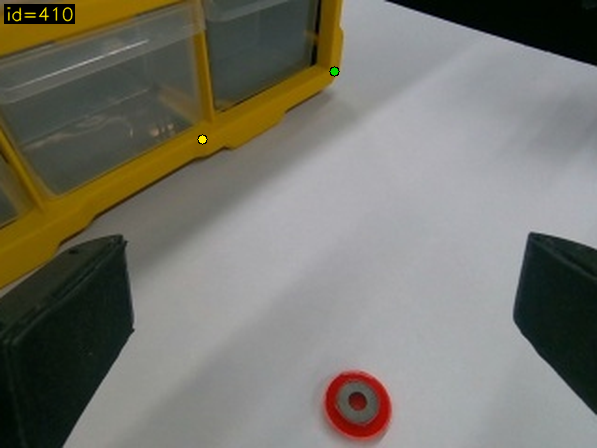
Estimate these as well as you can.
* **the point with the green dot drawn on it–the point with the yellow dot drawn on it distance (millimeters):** 142
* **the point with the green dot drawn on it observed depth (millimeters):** 348
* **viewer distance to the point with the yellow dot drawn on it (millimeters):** 272
